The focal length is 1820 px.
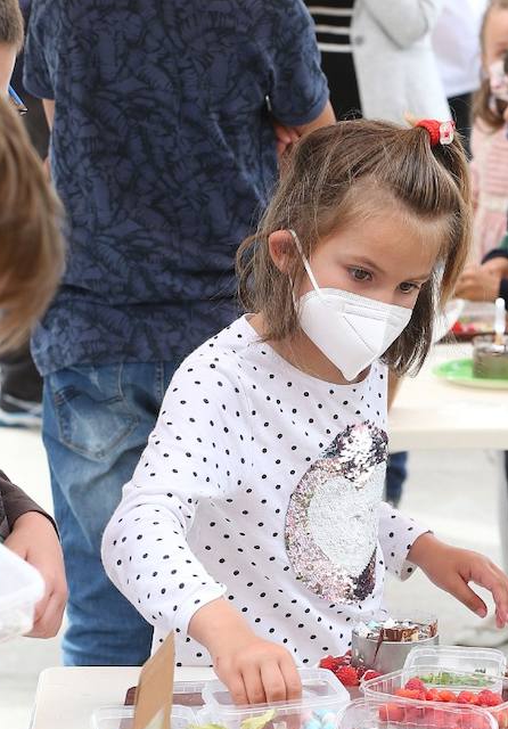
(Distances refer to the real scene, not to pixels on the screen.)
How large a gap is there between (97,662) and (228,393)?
1027 mm

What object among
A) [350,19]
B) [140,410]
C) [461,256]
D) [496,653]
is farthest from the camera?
[350,19]

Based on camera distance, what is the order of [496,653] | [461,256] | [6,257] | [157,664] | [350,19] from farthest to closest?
[350,19]
[461,256]
[496,653]
[157,664]
[6,257]

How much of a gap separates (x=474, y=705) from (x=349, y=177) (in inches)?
30.9

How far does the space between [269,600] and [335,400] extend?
0.29 m

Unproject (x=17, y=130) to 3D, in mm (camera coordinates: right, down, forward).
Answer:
(-161, -160, 1257)

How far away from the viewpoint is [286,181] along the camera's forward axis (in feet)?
8.53

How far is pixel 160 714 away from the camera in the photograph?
1768 millimetres

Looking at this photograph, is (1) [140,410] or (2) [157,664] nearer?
(2) [157,664]

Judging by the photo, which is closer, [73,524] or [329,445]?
[329,445]

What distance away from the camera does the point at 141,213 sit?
10.9ft

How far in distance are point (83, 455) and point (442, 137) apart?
1.09m

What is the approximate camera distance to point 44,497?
20.2ft

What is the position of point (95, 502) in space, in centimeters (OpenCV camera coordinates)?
(-29, 25, 337)

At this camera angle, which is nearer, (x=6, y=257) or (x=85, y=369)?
(x=6, y=257)

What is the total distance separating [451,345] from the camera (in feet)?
14.2

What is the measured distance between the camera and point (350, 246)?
96.9 inches

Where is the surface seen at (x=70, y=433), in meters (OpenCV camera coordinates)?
(-0.34, 0.13, 3.38)

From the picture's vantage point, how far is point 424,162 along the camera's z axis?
8.30 feet

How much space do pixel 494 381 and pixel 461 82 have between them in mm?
2330

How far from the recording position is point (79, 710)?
219 cm

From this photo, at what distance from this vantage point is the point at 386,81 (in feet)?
16.8

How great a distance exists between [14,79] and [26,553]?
83.1 inches
